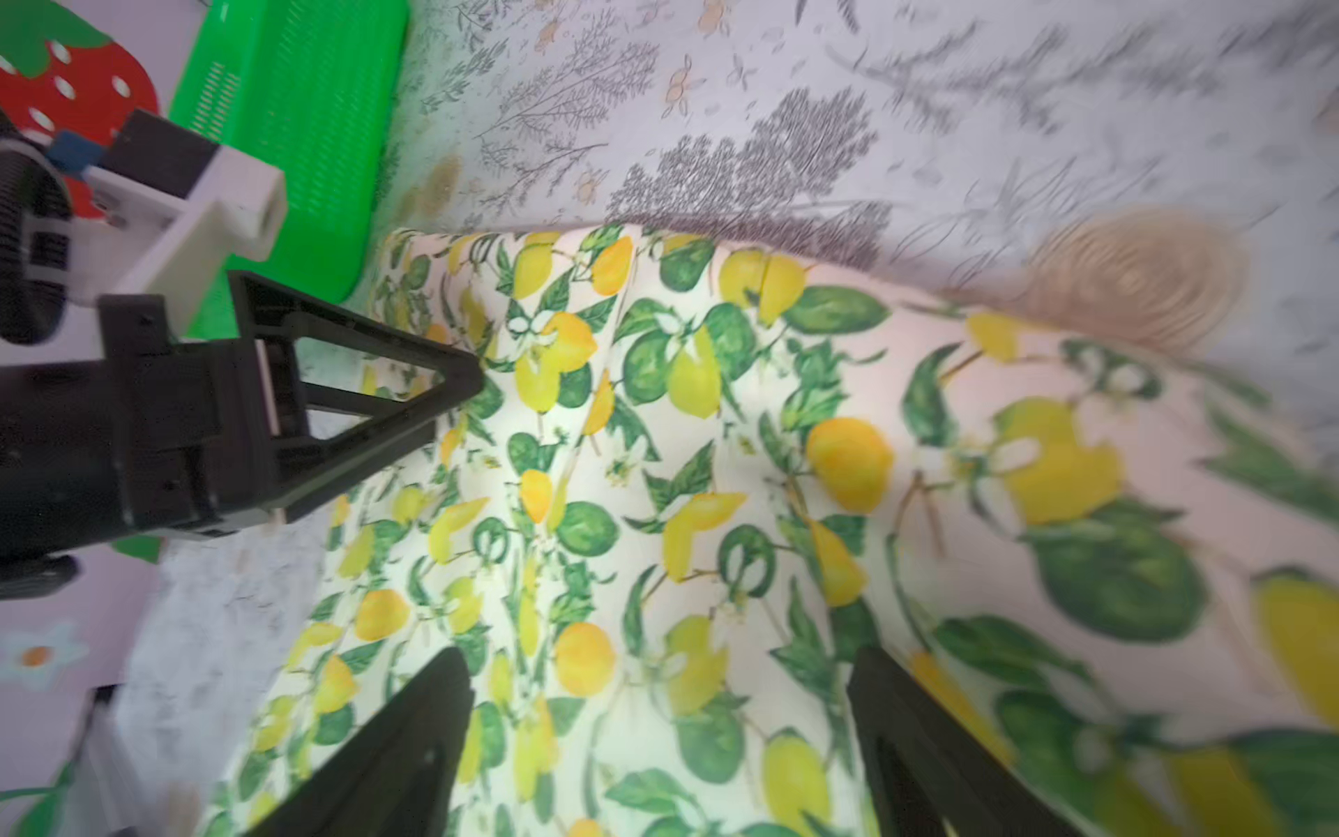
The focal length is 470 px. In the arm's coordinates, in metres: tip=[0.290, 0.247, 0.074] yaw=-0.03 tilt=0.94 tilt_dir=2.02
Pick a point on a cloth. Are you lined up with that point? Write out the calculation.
Cloth: pixel (764, 463)
Going straight down, the gripper lands at: (742, 656)
Error right in the image ≈ 0.013 m
Error up in the image ≈ 0.047 m
Image right, in the arm's axes = (cos(yaw), sin(yaw)) = (cos(-0.03), sin(-0.03)) = (1.000, -0.030)
Image up, in the arm's axes = (-sin(yaw), cos(yaw)) = (0.030, 1.000)
Move = error right · image right + error up · image up = 0.013 · (1.000, -0.030) + 0.047 · (0.030, 1.000) = (0.014, 0.047) m
Goal = tip + move = (0.290, 0.247) + (0.014, 0.047) = (0.304, 0.294) m
Distance to move = √(0.014² + 0.047²) = 0.049 m
Lined up (within 0.02 m)? 0.049 ≥ 0.02, so no
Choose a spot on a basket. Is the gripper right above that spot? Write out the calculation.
Basket: pixel (286, 88)
Going straight down, the gripper lands at: (742, 656)
Error right in the image ≈ -0.287 m
Error up in the image ≈ 0.313 m
Image right, in the arm's axes = (cos(yaw), sin(yaw)) = (cos(-0.03), sin(-0.03)) = (1.000, -0.030)
Image up, in the arm's axes = (-sin(yaw), cos(yaw)) = (0.030, 1.000)
Move = error right · image right + error up · image up = -0.287 · (1.000, -0.030) + 0.313 · (0.030, 1.000) = (-0.278, 0.322) m
Goal = tip + move = (0.290, 0.247) + (-0.278, 0.322) = (0.012, 0.569) m
Distance to move = √((-0.278)² + 0.322²) = 0.425 m
Lined up (within 0.02 m)? 0.425 ≥ 0.02, so no
